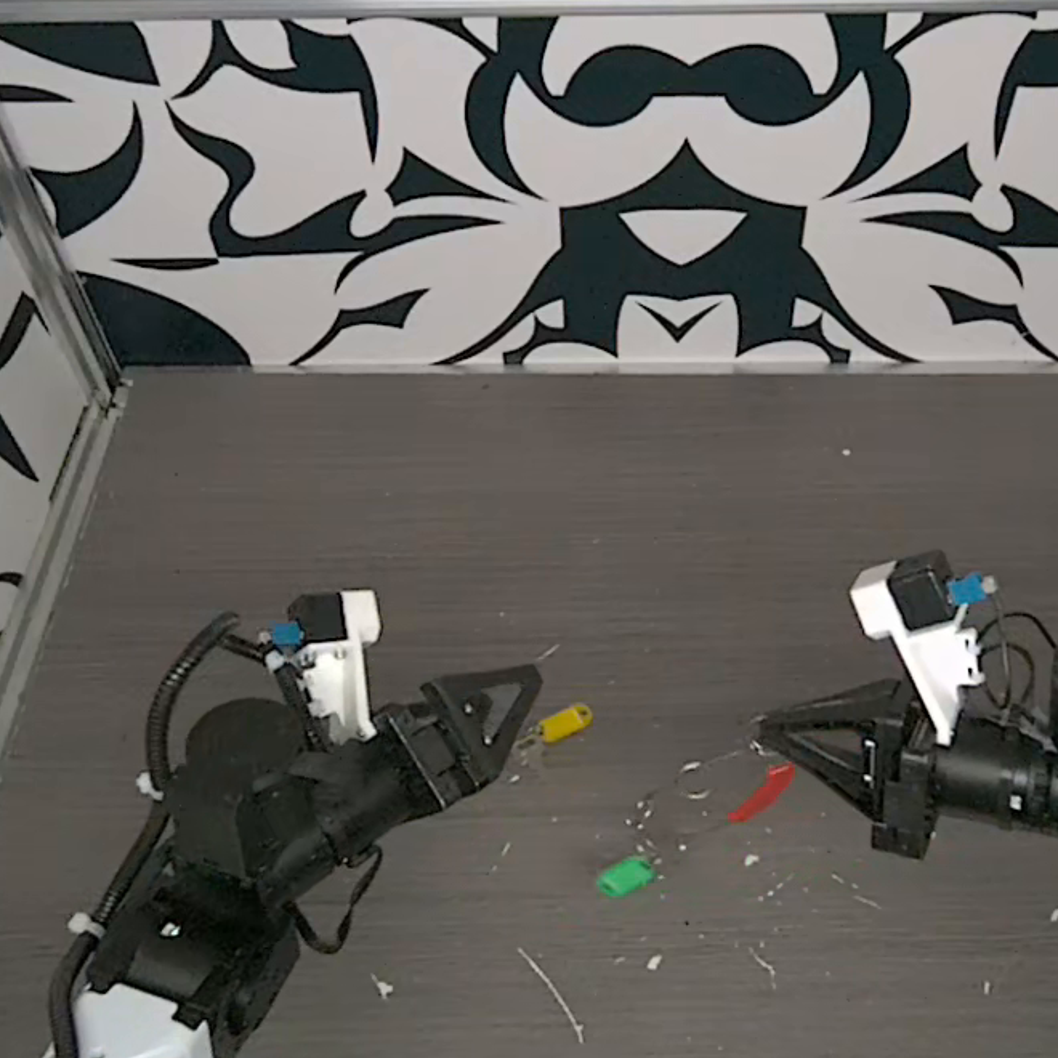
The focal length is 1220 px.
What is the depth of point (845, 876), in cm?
90.6
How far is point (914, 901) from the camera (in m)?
0.899
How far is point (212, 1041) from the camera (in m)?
0.573
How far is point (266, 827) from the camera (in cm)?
61.1
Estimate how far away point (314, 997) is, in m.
0.599
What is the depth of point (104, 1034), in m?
0.545
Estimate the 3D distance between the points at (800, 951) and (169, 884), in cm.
45.4
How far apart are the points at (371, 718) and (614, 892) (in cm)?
23.4
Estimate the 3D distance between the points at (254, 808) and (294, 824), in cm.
3.7
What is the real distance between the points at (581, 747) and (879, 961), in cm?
27.2
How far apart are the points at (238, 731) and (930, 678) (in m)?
0.351
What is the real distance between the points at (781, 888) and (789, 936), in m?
0.035
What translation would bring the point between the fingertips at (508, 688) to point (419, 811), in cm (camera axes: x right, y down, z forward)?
-4.5, 6.1, -7.1
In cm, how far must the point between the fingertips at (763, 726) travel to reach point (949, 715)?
10.5
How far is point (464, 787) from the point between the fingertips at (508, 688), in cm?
10.7
